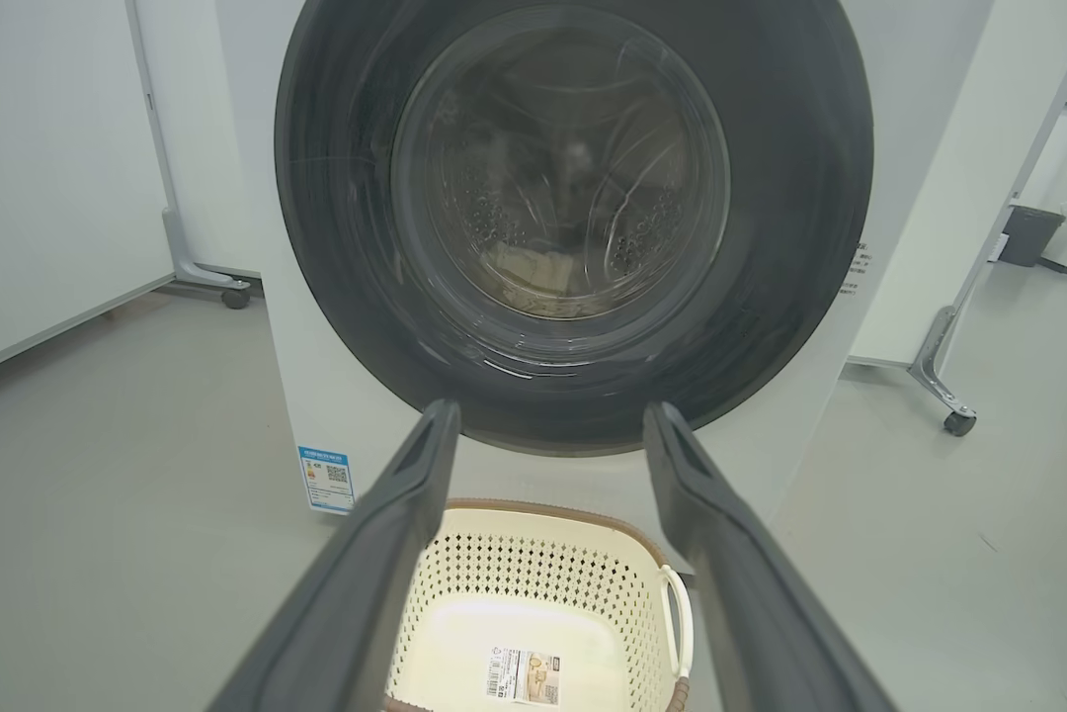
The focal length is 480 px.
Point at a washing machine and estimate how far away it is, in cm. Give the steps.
Position in the image: (583, 189)
Edges: (262, 270), (881, 270)
Size in pixels = 881 − 262 = 619 px
Physical size ≈ 57.9 cm
Depth = focal length × physical size ÷ size in pixels = 480 × 57.9 ÷ 619 = 44.9 cm
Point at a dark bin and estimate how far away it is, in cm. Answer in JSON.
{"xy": [1030, 228], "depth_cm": 259.8}
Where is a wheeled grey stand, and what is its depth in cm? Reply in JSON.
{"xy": [188, 270], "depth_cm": 127.7}
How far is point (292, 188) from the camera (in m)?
0.413
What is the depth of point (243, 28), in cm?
38.2
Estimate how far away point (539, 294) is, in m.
0.523
